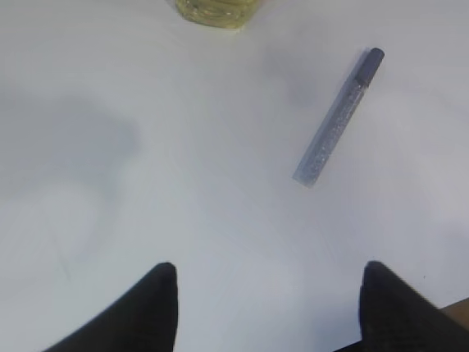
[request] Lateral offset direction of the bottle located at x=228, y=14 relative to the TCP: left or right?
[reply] left
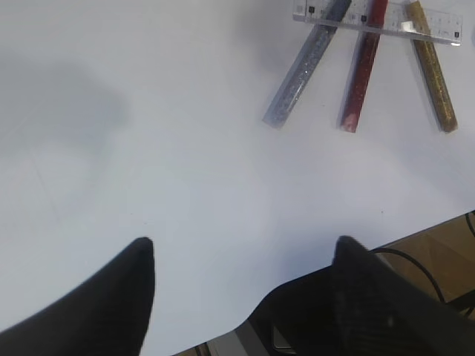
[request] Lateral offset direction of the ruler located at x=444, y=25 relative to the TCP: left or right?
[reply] right
